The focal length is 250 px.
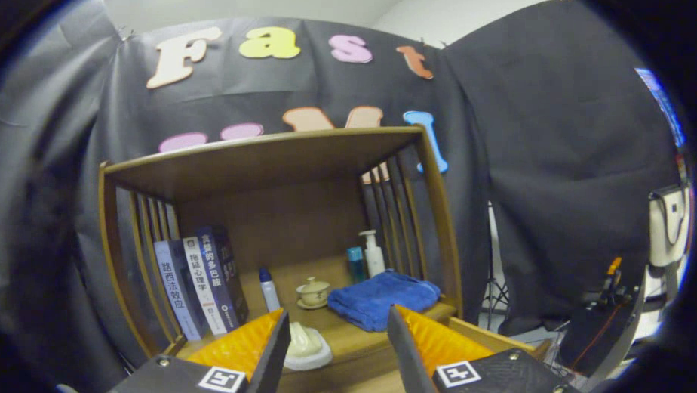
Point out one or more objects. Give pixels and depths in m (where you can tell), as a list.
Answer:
- folded blue towel [382, 298]: 0.424 m
- dark case [597, 328]
- saucer [306, 307]: 0.530 m
- white dish [306, 348]: 0.278 m
- wooden cabinet [272, 162]: 0.455 m
- countertop [370, 347]: 0.325 m

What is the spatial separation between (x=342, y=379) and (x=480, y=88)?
4.938ft

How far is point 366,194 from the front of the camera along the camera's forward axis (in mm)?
733

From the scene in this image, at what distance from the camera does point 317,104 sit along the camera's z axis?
2.558ft

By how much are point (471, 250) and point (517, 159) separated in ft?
1.808

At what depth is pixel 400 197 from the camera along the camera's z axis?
0.557 meters

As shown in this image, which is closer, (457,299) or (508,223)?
(457,299)

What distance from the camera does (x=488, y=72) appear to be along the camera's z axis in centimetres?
104.7

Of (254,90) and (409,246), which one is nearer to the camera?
(409,246)

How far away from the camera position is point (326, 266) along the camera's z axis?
26.72 inches

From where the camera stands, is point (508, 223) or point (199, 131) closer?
point (199, 131)

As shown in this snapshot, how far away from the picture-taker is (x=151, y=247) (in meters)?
0.359

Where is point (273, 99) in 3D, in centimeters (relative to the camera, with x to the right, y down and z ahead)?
(-23.7, -36.5, 71.9)

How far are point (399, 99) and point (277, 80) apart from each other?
19.42 inches

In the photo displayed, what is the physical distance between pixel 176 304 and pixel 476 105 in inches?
60.68

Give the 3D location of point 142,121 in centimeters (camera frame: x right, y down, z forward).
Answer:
(-64.3, -29.6, 53.9)

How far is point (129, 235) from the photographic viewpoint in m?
0.452

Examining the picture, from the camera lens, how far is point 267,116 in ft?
2.300
